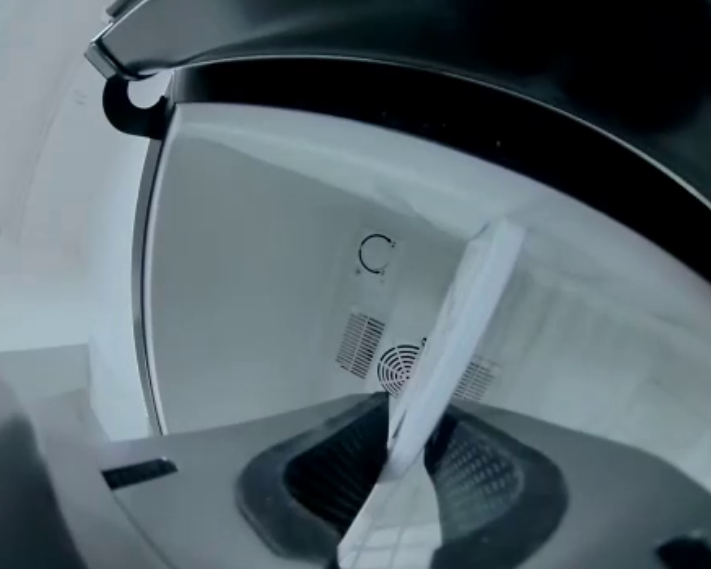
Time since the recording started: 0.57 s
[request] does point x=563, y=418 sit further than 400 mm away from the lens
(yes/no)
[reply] No
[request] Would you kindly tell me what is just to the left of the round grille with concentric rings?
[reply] A rectangular slotted panel
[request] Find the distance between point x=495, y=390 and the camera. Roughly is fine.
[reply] About 254 mm
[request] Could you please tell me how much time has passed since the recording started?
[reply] 0.57 s
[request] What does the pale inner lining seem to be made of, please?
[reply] Smooth plastic
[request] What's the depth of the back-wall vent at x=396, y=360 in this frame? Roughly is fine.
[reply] About 291 mm
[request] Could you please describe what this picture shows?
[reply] A close-up wrist-camera view looks into a pale, empty-looking compartment, like a small fridge, with vents on its back wall and a long white strip in front of the camera.
